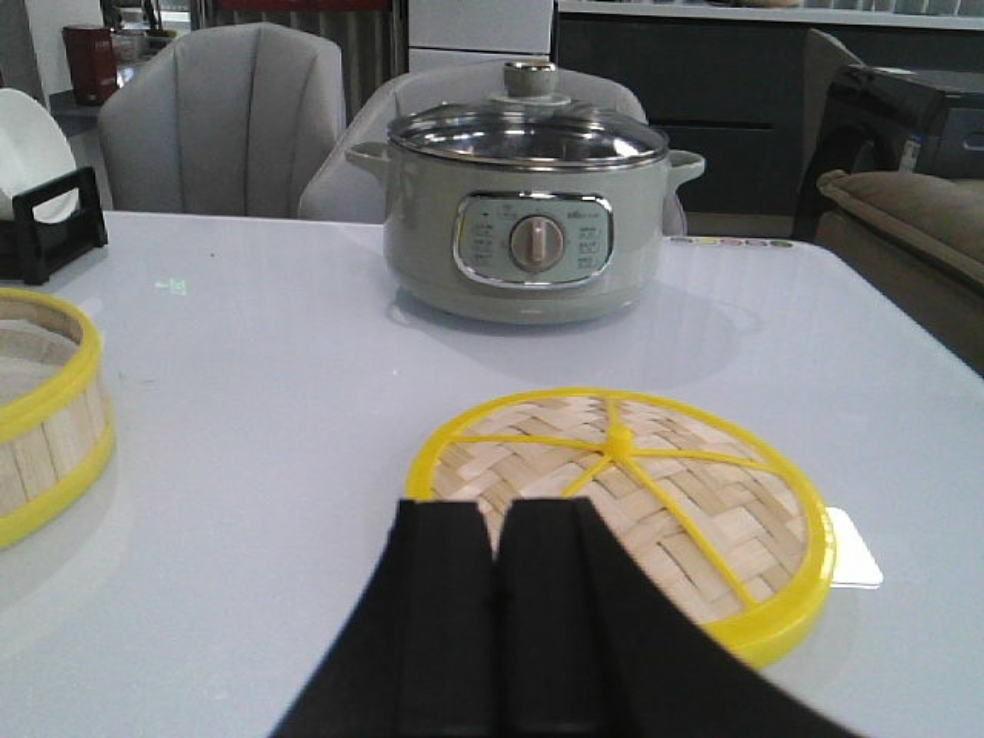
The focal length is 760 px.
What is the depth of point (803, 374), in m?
0.573
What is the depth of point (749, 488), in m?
0.390
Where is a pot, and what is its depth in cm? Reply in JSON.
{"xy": [528, 192], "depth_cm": 54.9}
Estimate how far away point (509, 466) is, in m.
0.392
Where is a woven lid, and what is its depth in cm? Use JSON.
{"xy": [718, 518], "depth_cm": 36.1}
